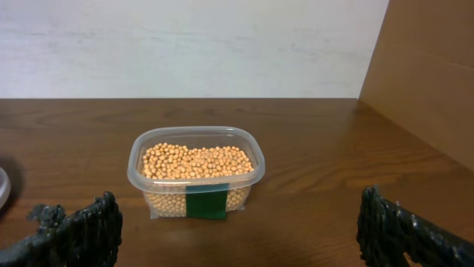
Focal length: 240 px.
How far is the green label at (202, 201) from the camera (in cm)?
27.0
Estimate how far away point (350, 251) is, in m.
0.269
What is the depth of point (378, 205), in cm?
8.0
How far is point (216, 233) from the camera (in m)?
0.278
